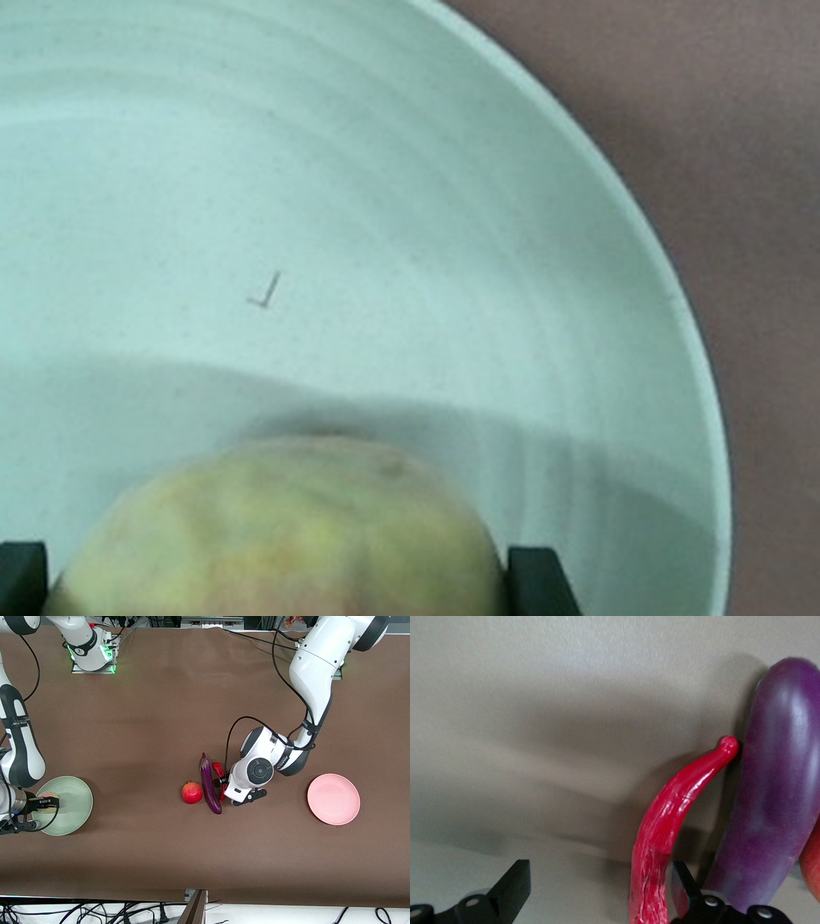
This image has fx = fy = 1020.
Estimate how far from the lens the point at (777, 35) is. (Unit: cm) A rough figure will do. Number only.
18
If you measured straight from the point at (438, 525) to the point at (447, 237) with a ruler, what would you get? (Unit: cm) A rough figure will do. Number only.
5
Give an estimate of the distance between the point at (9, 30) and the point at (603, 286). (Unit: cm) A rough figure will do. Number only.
11
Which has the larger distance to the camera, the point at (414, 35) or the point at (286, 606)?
point at (414, 35)
